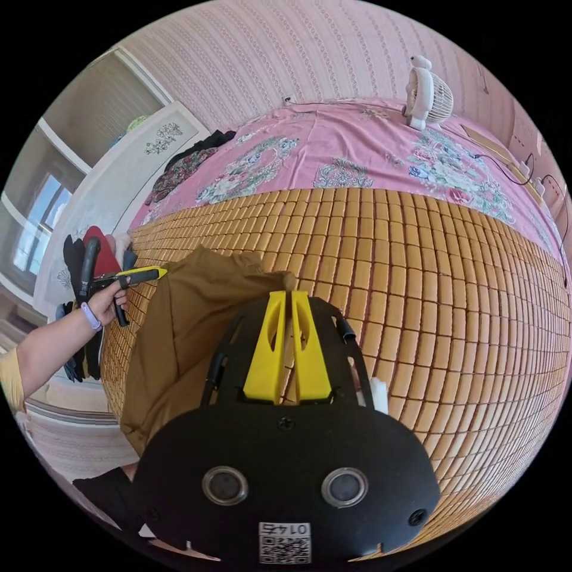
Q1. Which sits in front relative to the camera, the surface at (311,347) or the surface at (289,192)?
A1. the surface at (311,347)

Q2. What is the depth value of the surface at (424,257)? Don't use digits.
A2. seventeen centimetres

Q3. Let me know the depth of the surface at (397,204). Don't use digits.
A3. twenty-one centimetres

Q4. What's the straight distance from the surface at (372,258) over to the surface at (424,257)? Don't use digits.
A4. seven centimetres

